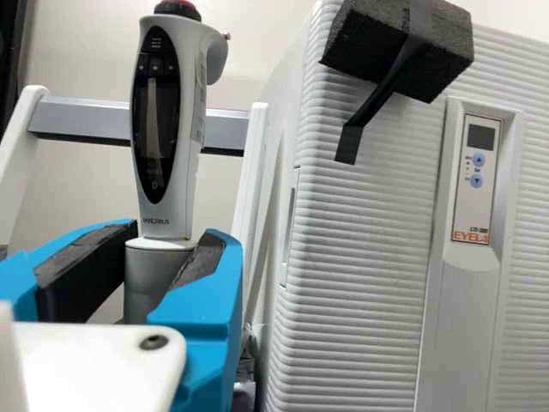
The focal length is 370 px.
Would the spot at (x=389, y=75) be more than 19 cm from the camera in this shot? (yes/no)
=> yes
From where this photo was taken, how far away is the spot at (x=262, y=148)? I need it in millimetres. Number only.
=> 397
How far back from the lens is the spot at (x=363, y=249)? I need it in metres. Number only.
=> 0.332
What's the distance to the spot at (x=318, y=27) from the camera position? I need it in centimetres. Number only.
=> 33.9
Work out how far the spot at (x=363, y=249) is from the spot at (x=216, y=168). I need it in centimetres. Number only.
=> 80.7
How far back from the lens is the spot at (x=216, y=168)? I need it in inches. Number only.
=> 42.7
